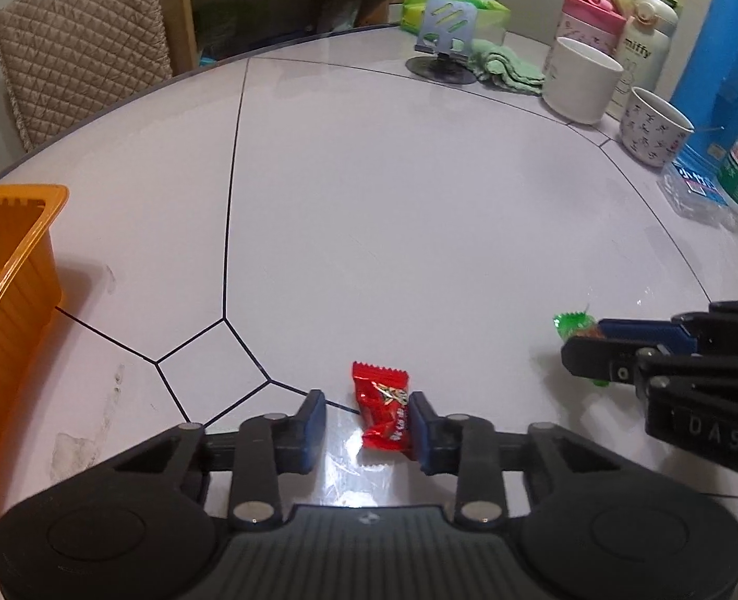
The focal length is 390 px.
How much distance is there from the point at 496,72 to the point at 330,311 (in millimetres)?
353

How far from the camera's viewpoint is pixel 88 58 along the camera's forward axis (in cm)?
60.1

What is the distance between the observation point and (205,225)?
0.770 feet

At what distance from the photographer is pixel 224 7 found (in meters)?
0.910

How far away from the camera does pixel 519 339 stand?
0.665 ft

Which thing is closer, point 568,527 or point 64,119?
point 568,527

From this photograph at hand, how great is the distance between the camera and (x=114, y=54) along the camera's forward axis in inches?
25.26

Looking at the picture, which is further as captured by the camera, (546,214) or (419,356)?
(546,214)

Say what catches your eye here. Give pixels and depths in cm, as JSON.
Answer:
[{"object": "red candy", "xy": [385, 412], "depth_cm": 15.4}, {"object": "white bench", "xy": [430, 210], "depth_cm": 25.5}]

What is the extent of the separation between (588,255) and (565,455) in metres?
0.211

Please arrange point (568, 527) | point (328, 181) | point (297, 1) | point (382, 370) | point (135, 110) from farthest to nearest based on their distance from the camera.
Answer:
point (297, 1) → point (135, 110) → point (328, 181) → point (382, 370) → point (568, 527)

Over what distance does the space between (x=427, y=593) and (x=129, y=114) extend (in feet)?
1.501

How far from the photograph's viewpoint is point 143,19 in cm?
62.6

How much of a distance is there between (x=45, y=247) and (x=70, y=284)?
52mm

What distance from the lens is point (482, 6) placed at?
0.407 meters

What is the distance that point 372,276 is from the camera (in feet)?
0.722

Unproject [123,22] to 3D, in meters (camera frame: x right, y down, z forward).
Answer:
(-0.581, -0.660, 0.600)

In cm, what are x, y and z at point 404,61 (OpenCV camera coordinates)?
(4.4, -29.7, 41.8)
